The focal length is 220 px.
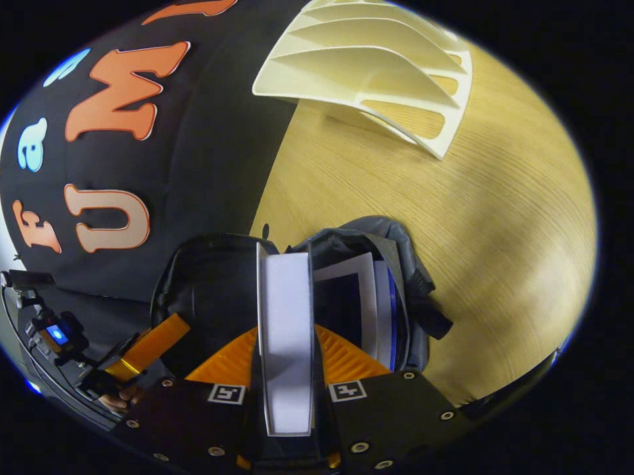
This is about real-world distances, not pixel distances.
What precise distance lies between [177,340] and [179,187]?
52.9 centimetres

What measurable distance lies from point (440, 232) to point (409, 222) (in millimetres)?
47

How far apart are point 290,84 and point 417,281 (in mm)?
360

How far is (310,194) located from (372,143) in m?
0.198

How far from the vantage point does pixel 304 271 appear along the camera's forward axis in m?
0.131

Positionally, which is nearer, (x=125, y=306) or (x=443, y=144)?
(x=443, y=144)

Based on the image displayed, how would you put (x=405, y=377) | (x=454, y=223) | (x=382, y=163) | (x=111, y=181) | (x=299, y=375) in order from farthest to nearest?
1. (x=111, y=181)
2. (x=382, y=163)
3. (x=454, y=223)
4. (x=299, y=375)
5. (x=405, y=377)

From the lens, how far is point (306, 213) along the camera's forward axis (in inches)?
18.18

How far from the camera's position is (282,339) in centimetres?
11.3

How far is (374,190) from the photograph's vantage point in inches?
11.62

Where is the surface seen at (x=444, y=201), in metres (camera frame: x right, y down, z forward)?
(0.144, -0.045, 0.201)

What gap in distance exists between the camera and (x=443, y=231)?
0.202 metres

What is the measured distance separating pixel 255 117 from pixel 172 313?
0.587 meters

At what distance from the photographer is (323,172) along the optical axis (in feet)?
1.346

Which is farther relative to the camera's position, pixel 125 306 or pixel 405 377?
pixel 125 306

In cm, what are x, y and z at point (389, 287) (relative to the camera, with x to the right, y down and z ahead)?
(8.0, 5.9, 21.2)

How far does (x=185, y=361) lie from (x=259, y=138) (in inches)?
25.20

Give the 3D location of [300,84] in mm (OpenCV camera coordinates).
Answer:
(-10, -283, 257)

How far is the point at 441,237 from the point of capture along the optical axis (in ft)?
0.669

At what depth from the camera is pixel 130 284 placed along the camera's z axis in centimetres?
59.6

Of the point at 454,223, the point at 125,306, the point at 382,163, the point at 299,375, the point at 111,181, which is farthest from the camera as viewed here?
the point at 125,306

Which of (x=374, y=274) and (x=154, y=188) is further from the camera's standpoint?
(x=154, y=188)

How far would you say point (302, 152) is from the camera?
1.598 feet
